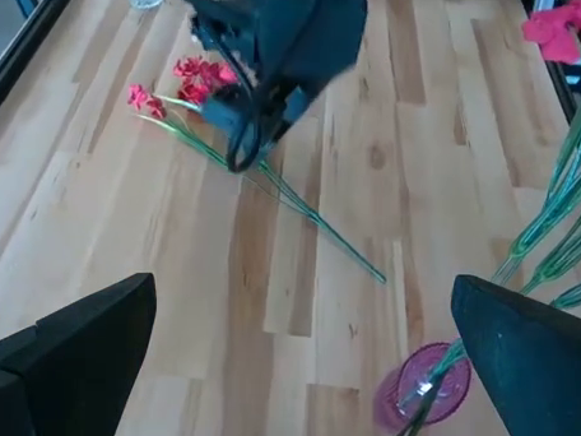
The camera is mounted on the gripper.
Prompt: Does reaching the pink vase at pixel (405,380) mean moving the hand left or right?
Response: right

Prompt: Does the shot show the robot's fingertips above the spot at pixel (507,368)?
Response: yes

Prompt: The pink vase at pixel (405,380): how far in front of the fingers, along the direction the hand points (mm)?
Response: 149mm

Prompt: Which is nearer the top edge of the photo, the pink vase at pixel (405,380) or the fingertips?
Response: the fingertips

